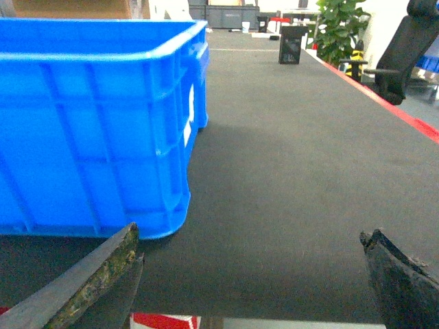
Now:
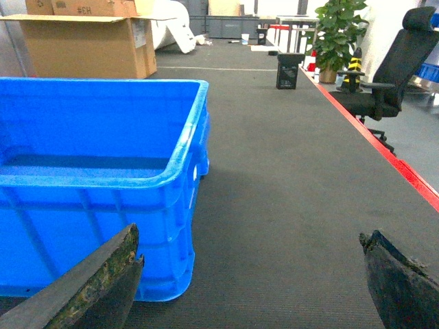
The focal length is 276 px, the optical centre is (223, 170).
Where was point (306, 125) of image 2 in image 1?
[311, 91]
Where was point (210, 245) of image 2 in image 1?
[208, 188]
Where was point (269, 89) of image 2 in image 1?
[272, 64]
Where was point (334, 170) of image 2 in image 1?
[344, 126]
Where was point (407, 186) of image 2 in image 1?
[426, 139]
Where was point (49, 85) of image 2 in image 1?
[28, 25]
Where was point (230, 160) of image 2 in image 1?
[231, 117]
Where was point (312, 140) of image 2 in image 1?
[319, 103]
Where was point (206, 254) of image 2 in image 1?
[204, 196]
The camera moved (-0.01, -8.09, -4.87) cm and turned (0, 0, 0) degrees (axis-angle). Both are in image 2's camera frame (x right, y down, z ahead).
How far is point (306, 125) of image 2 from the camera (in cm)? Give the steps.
Same point in image 1: (311, 91)
Lens distortion: small
Without the rotation = (311, 91) rotated by (0, 0, 0) degrees = (311, 91)
Parallax in y = 91 - 125 = -34 px
Pixels from centre = 91 - 170 = -79 px
Depth = (focal length * move down - pixels from centre * move ahead) / parallax = (276 * (-8.09) - (-79) * (-4.87)) / (-34) = (-2232.84 - 384.73) / (-34) = -2617.57 / (-34) = 77.0 cm
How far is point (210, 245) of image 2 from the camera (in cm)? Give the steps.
Same point in image 1: (208, 188)
Lens distortion: small
Without the rotation = (208, 188) rotated by (0, 0, 0) degrees = (208, 188)
Parallax in y = 188 - 245 = -57 px
Pixels from centre = 188 - 170 = 18 px
Depth = (focal length * move down - pixels from centre * move ahead) / parallax = (276 * (-8.09) - 18 * (-4.87)) / (-57) = (-2232.84 - (-87.66)) / (-57) = -2145.18 / (-57) = 37.6 cm
